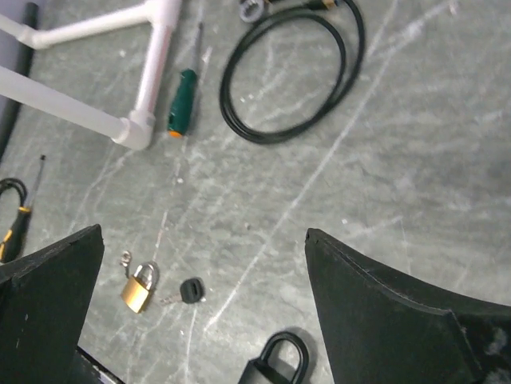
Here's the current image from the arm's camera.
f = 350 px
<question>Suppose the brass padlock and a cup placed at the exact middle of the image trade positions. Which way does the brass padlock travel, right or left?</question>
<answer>Right</answer>
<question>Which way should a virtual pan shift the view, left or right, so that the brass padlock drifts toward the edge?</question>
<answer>Right</answer>
